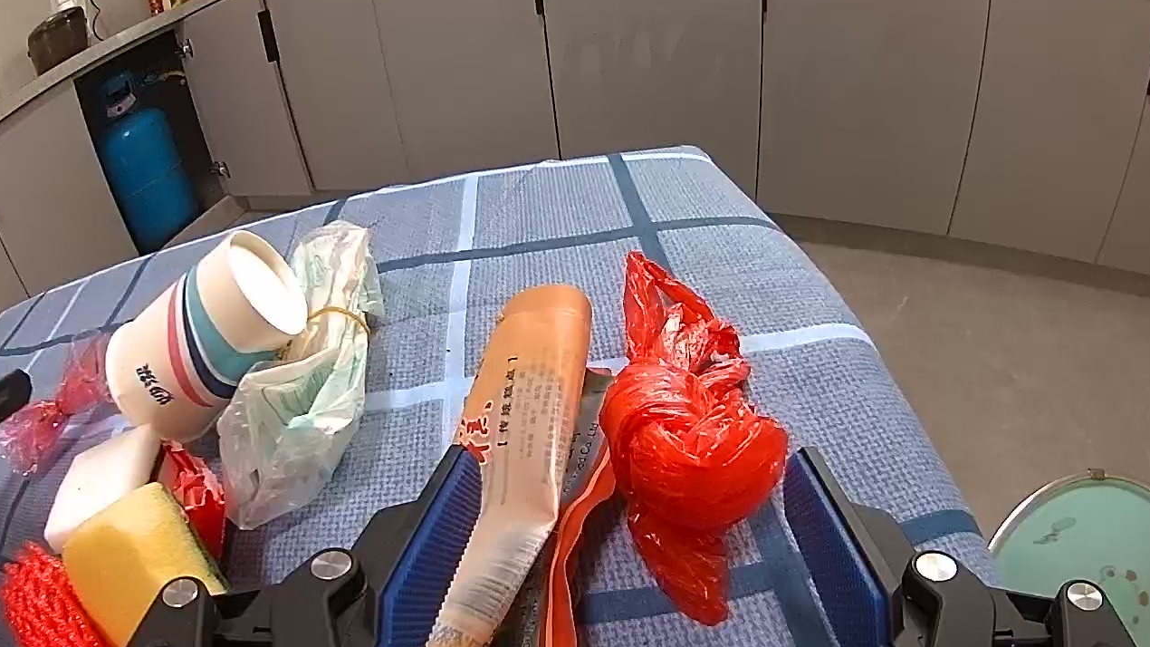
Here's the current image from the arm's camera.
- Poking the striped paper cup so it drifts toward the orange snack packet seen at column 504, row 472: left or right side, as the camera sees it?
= left
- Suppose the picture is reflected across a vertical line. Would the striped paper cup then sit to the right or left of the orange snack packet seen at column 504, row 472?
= right
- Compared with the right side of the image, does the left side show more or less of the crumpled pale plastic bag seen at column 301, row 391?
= more
